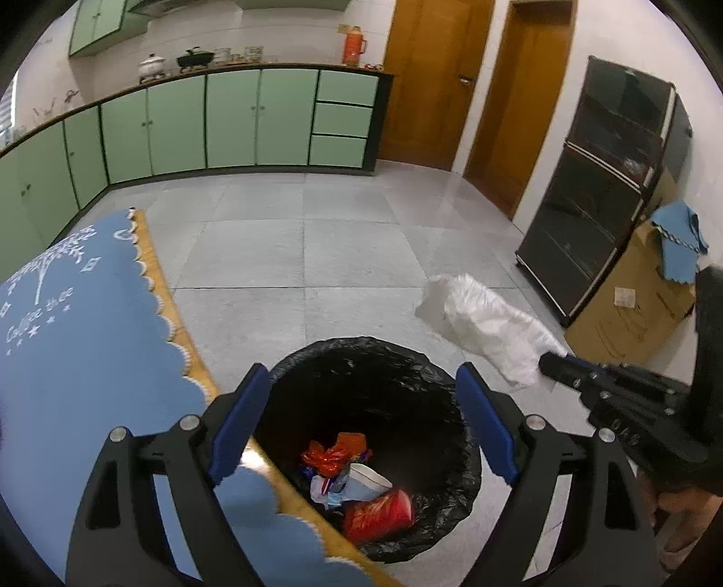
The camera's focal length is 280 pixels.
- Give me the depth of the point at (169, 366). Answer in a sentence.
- From where the picture was taken, the point at (169, 366) is about 0.16 meters away.
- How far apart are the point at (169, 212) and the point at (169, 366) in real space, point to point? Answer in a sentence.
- Measured point to point, the point at (169, 212) and the point at (169, 366) are 1.49 meters apart.
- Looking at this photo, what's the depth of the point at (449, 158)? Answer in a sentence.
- From the look of it, the point at (449, 158) is 2.38 meters from the camera.
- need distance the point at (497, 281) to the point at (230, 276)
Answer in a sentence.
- A string stretched from the point at (497, 281) to the point at (230, 276) would measure 1.15 meters.
